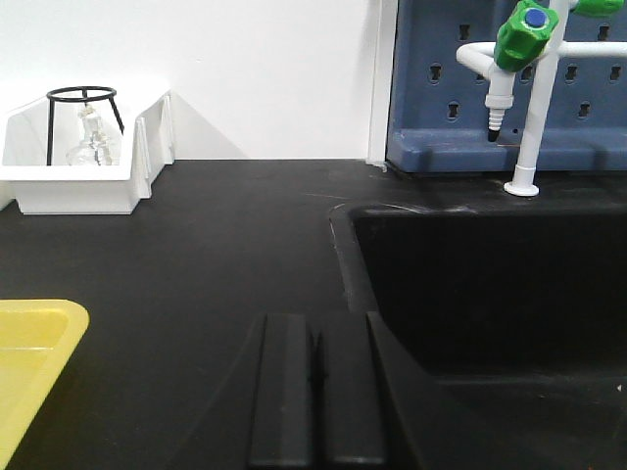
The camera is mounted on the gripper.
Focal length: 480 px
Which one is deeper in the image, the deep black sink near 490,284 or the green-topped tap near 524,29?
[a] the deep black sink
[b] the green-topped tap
a
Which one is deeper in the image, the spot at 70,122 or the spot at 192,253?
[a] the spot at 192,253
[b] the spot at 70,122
b
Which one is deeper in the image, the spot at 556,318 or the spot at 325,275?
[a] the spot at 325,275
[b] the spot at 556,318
b
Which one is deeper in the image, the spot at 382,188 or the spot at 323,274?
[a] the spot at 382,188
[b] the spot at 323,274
a
